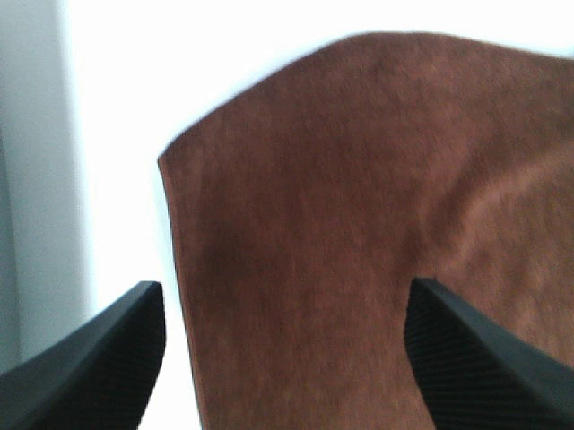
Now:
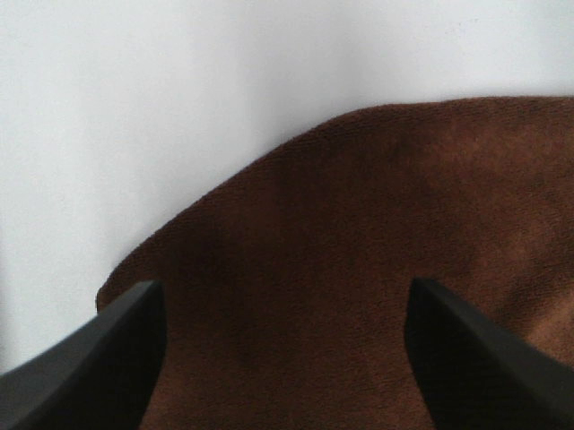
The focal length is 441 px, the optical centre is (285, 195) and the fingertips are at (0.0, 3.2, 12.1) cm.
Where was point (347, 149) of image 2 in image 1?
[340, 66]
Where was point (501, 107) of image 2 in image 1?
[451, 40]
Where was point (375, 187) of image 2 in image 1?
[359, 99]
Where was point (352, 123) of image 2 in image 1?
[344, 46]
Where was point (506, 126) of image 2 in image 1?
[455, 54]
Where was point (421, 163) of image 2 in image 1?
[394, 80]
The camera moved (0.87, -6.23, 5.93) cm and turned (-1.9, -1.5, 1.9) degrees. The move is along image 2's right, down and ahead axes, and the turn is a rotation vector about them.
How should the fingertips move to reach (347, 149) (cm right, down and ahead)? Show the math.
In image 1: (340, 66)
Lens distortion: small
With the camera's turn undone = (340, 66) rotated by (1.9, 1.5, -1.9) degrees = (348, 47)
Disparity in y = 47 − 149 = -102 px
Pixels from centre = 47 − 195 = -148 px
Depth = (focal length × move down − pixels from centre × move ahead) ÷ disparity = (441 × (-6.23) − (-148) × 5.93) ÷ (-102) = (-2747.43 − (-877.64)) ÷ (-102) = -1869.79 ÷ (-102) = 18.3 cm
Right of the camera = (x − centre x) × depth ÷ focal length = (347 − 285) × 18.3 ÷ 441 = 2.6 cm
Down from the camera = (y − centre y) × depth ÷ focal length = (149 − 195) × 18.3 ÷ 441 = -1.9 cm
From the fingertips = (right, down, depth) − fingertips = (2.6, -1.9, 18.3) − (0.0, 3.2, 12.1) = (2.6, -5.1, 6.2) cm
Between the fingers? no
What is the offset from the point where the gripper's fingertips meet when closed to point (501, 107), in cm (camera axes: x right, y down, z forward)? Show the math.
In image 1: (451, 40)
Lens distortion: small
With the camera's turn undone = (451, 40) rotated by (1.9, 1.5, -1.9) degrees = (461, 16)
Disparity in y = 16 − 107 = -91 px
Pixels from centre = 16 − 195 = -179 px
Depth = (focal length × move down − pixels from centre × move ahead) ÷ disparity = (441 × (-6.23) − (-179) × 5.93) ÷ (-91) = (-2747.43 − (-1061.47)) ÷ (-91) = -1685.96 ÷ (-91) = 18.5 cm
Right of the camera = (x − centre x) × depth ÷ focal length = (501 − 285) × 18.5 ÷ 441 = 9.1 cm
Down from the camera = (y − centre y) × depth ÷ focal length = (107 − 195) × 18.5 ÷ 441 = -3.7 cm
From the fingertips = (right, down, depth) − fingertips = (9.1, -3.7, 18.5) − (0.0, 3.2, 12.1) = (9.1, -6.9, 6.4) cm
Between the fingers? no
